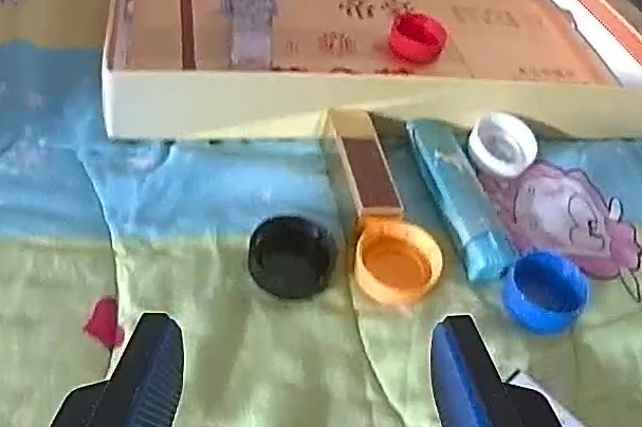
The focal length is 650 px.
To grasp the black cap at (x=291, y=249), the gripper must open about 30 millimeters.
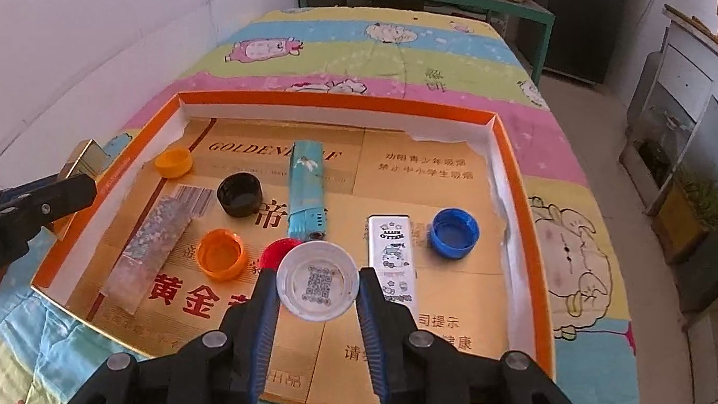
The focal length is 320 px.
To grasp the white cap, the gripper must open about 30 millimeters.
